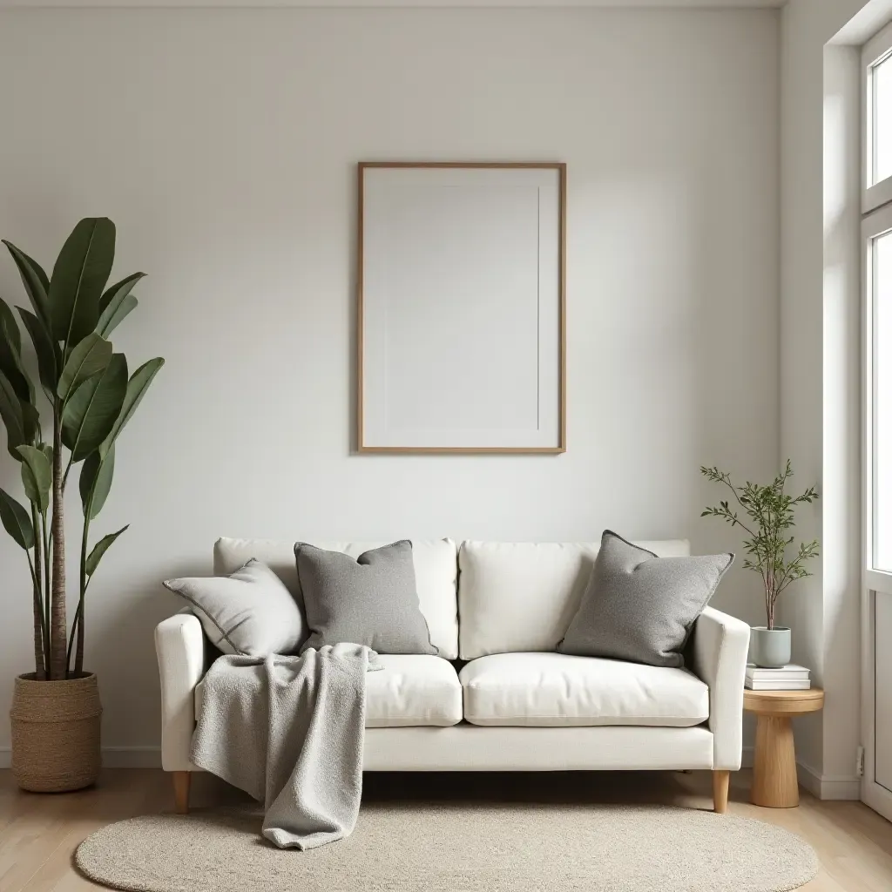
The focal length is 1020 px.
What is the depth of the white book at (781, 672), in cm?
350.6
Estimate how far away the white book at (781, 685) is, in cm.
350.6
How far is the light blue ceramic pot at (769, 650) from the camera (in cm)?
353.9
